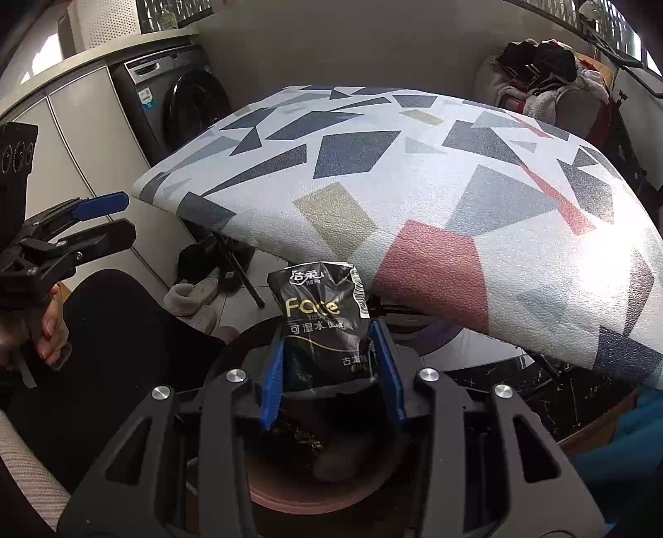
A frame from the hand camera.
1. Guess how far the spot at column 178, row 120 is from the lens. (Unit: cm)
I'd estimate 75 cm.
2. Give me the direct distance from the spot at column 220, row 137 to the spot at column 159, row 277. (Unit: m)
Around 0.59 m, point to point.
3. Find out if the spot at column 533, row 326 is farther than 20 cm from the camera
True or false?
false
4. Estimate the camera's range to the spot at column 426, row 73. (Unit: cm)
The spot at column 426, row 73 sits about 93 cm away.
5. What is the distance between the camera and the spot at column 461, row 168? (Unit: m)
Approximately 0.24 m.
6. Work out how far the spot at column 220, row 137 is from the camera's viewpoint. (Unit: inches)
The depth is 17 in.
